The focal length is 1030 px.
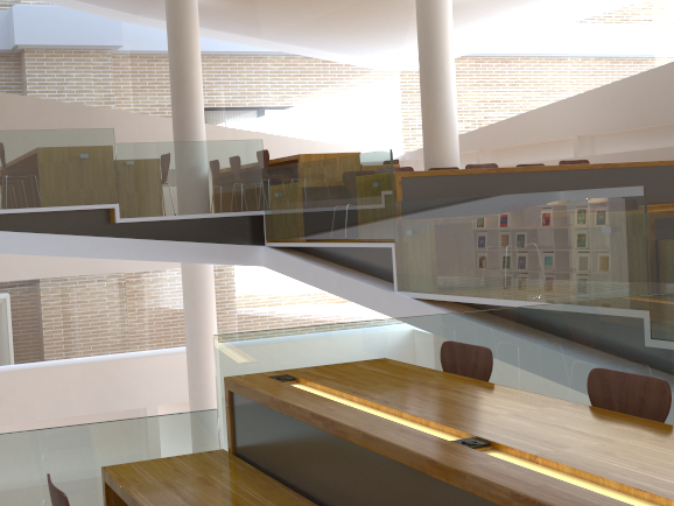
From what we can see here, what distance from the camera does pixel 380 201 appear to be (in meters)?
9.04

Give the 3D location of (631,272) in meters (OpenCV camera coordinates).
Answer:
(1.84, 0.12, 6.55)

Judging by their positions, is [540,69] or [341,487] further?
[540,69]

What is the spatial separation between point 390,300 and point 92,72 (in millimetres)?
7859

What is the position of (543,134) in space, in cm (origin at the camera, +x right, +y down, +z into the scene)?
(266, -153, 1347)

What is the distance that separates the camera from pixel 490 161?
49.0 ft

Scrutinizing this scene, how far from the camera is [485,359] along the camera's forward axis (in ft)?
13.5

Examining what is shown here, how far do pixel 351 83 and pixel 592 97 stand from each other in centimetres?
513

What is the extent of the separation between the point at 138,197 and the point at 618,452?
836 centimetres

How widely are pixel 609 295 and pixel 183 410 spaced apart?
10.2 m

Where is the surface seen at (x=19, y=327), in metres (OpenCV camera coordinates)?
(-4.54, 1.06, 14.59)

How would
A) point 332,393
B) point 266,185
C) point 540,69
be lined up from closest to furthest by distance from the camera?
point 332,393
point 266,185
point 540,69

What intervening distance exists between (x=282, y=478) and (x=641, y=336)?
7.22ft

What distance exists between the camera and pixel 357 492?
321 cm

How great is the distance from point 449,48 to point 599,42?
183 cm

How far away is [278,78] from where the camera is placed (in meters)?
16.2

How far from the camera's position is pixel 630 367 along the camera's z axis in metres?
5.11

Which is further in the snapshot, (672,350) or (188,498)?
(672,350)

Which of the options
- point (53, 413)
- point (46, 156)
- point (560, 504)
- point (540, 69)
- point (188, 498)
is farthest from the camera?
point (53, 413)

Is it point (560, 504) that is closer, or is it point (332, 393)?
point (560, 504)

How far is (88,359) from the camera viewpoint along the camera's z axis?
15007mm

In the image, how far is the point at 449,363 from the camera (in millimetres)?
4372

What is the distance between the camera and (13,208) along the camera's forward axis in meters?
10.0
